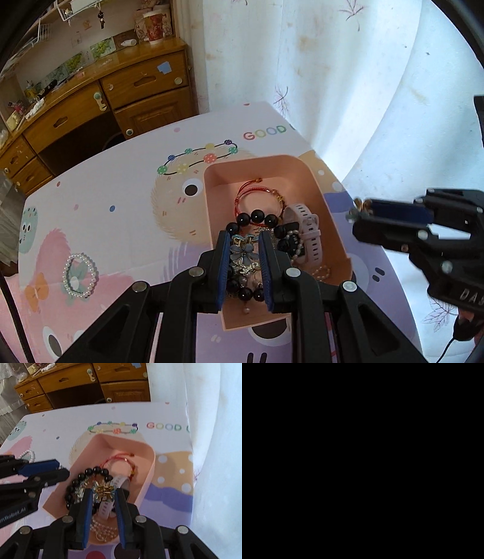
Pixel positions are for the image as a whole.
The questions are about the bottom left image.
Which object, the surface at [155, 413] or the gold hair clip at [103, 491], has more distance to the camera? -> the surface at [155, 413]
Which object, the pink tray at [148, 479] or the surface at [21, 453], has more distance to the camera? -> the surface at [21, 453]
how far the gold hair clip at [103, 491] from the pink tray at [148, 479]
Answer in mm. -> approx. 103mm
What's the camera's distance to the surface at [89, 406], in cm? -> approx. 42.1cm
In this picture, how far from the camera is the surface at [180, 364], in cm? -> approx. 28.8cm
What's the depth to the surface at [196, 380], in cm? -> approx. 16.4cm
